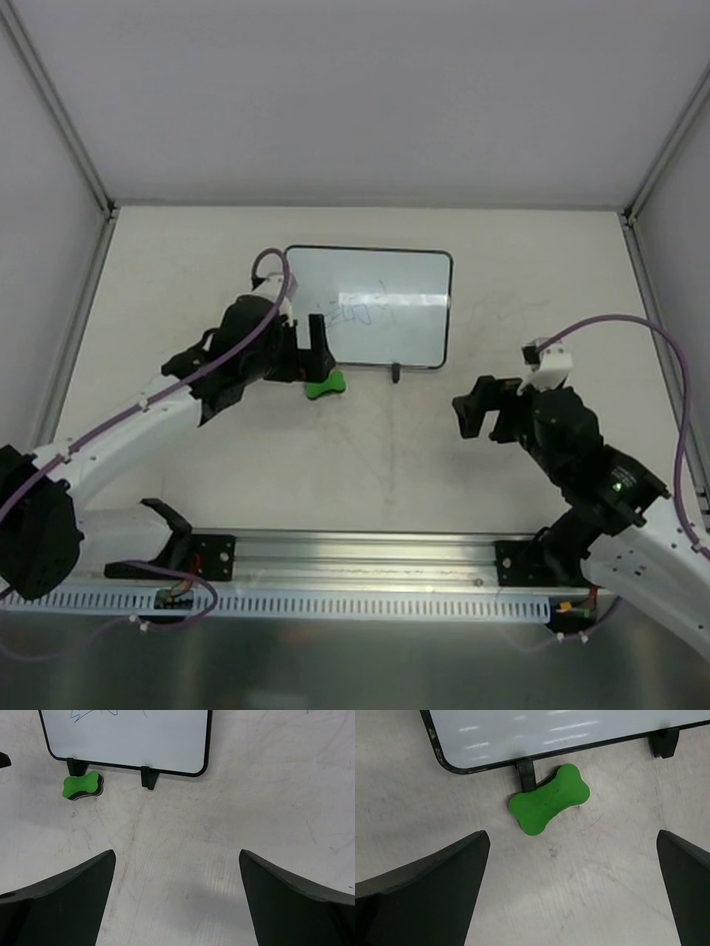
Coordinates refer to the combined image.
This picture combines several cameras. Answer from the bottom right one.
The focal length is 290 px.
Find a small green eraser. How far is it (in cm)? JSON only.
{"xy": [549, 798], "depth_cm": 25.6}
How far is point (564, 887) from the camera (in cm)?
28.1
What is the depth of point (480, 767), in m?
0.230
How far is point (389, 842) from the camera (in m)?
0.234
